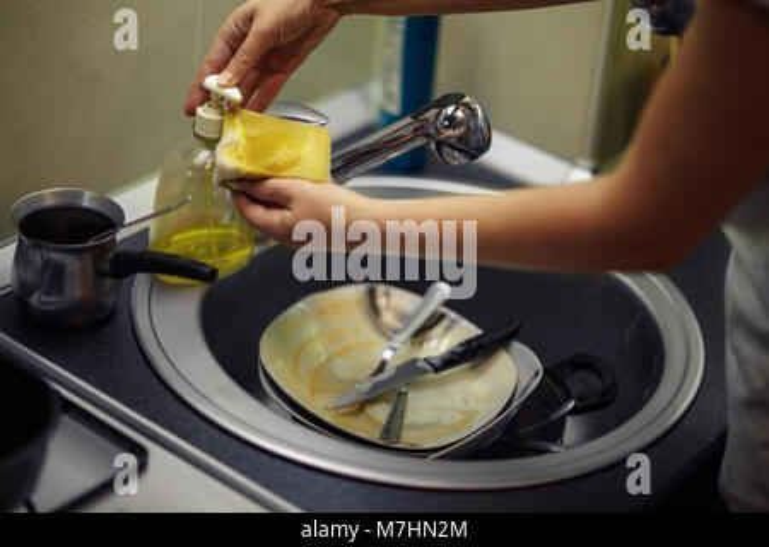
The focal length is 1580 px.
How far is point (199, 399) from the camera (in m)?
1.272
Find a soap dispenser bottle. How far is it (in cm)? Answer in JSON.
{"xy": [207, 199], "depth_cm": 141.2}
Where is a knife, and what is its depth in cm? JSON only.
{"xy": [429, 364], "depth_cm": 139.6}
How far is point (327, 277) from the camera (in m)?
1.554
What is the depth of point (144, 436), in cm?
123.8
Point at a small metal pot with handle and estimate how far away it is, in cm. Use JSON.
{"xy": [79, 260], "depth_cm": 127.9}
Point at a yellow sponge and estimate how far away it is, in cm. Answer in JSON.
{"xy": [272, 149], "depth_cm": 124.0}
